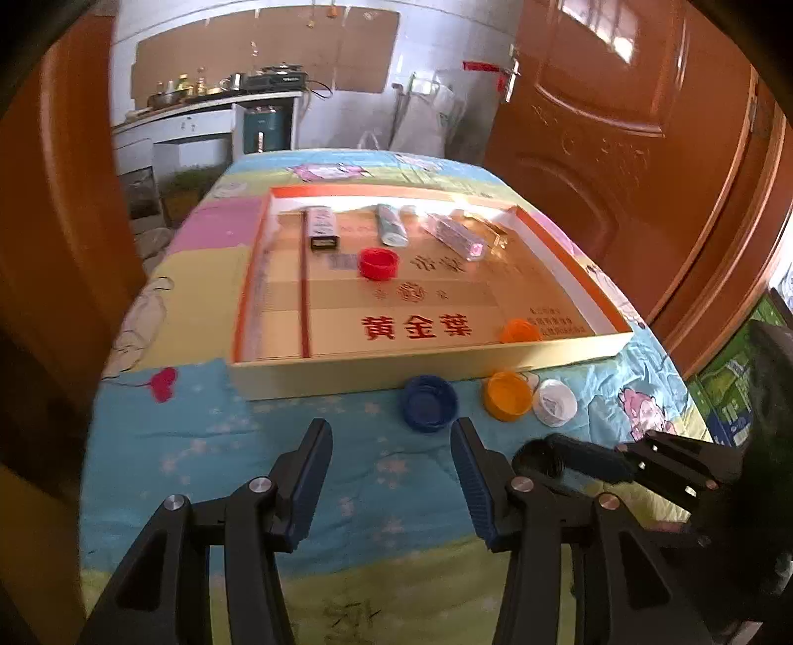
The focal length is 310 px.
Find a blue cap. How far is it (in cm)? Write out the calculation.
Position in the image: (427, 402)
Endpoints: (429, 375), (429, 432)
Apparent size = 432 - 375 = 57 px
True size ~ 3.1 cm
Distance = focal length * true size / apparent size = 310 * 3.1 / 57 = 16.9 cm
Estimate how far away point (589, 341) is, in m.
0.19
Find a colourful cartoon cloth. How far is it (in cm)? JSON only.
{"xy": [392, 563], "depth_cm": 11.1}
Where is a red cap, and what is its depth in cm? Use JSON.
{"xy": [375, 263], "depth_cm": 23.1}
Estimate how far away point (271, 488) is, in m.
0.07
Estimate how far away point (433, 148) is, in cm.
122.1
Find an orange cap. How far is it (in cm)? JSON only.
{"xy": [505, 393], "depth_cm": 17.4}
